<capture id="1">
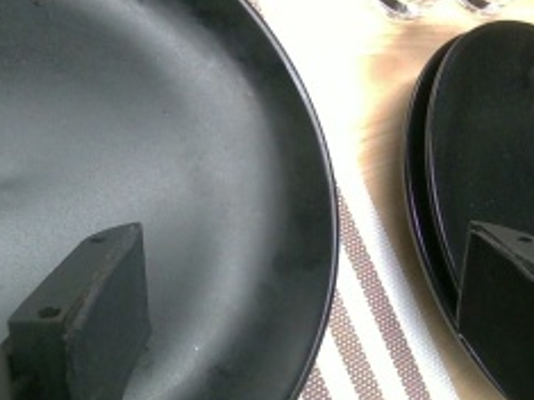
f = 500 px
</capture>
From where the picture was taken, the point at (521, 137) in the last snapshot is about 27 centimetres away.
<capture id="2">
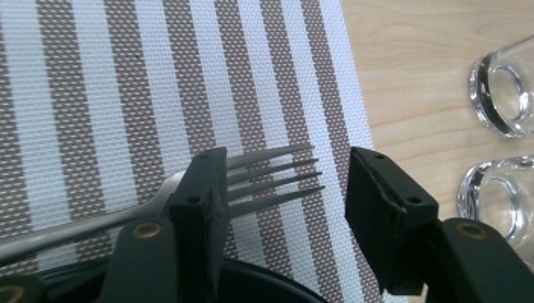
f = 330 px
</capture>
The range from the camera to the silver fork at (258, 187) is 14 centimetres.
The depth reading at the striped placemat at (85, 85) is 12 centimetres.
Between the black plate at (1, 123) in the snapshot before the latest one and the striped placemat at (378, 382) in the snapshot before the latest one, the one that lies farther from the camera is the striped placemat.
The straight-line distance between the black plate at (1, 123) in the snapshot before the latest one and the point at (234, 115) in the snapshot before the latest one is 8 centimetres.
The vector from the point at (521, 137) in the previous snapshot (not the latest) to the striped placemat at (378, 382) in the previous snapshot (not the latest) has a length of 16 centimetres.
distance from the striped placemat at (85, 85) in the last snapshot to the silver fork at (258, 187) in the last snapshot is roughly 8 centimetres
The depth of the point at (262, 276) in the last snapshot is 11 centimetres.
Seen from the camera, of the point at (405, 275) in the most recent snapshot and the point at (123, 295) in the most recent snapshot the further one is the point at (405, 275) in the most recent snapshot.
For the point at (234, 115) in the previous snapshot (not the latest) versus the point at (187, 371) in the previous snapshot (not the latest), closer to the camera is the point at (187, 371) in the previous snapshot (not the latest).
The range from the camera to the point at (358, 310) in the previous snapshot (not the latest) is 20 centimetres.
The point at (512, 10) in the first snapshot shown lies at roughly 34 centimetres from the camera.
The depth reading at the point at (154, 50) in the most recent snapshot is 13 centimetres.
